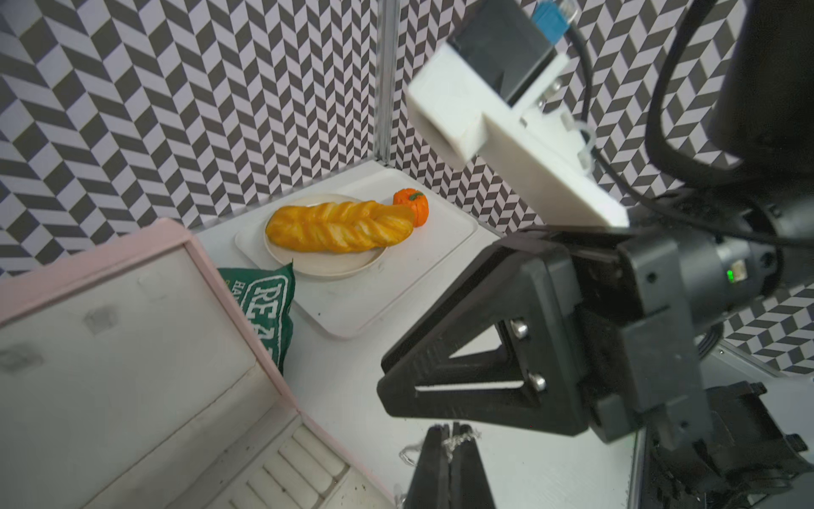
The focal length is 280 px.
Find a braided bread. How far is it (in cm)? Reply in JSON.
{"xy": [349, 227], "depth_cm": 45.4}
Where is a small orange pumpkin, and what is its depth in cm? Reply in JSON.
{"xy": [408, 197], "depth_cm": 53.4}
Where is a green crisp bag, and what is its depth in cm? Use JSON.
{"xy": [261, 290], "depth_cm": 38.1}
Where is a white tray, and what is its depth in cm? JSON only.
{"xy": [346, 303], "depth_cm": 42.8}
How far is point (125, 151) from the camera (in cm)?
35.3
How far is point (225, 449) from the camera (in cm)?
23.3
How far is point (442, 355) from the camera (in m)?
0.111
